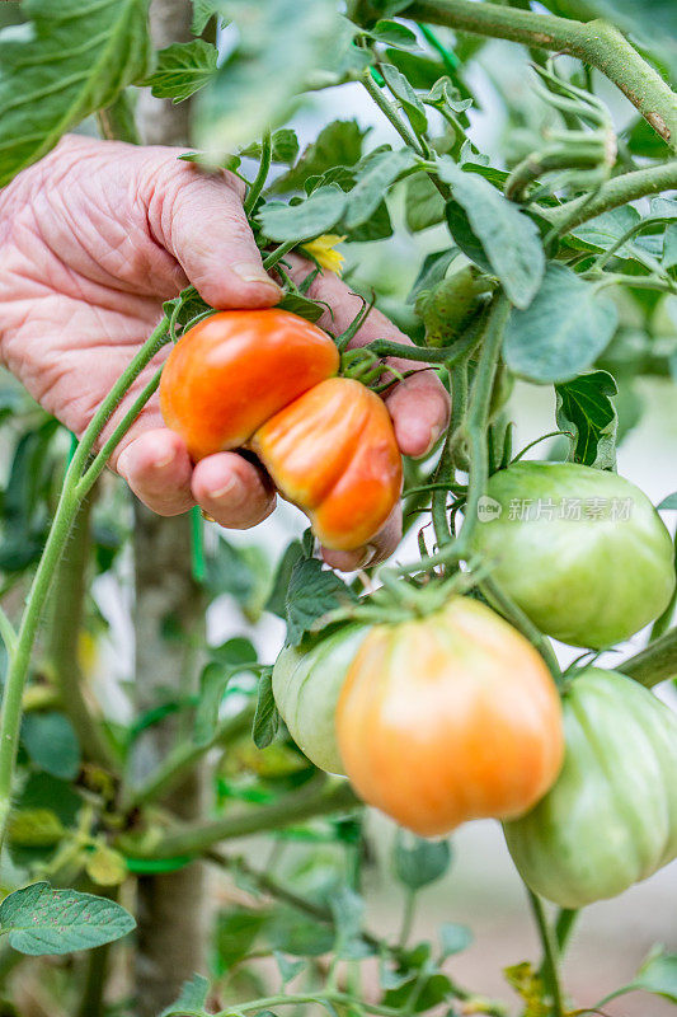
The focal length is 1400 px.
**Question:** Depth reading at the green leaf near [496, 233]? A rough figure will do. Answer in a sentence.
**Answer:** Its depth is about 360 mm.

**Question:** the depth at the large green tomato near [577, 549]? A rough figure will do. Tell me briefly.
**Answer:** 381 mm, roughly.

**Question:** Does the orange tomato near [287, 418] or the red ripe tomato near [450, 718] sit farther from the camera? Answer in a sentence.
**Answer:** The orange tomato, it's more distant.

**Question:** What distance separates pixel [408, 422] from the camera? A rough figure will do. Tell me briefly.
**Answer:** Close to 444 mm.

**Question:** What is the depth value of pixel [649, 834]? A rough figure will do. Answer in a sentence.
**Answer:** I'd say 360 mm.

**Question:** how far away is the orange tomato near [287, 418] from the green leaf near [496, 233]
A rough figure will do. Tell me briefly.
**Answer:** Approximately 98 mm.

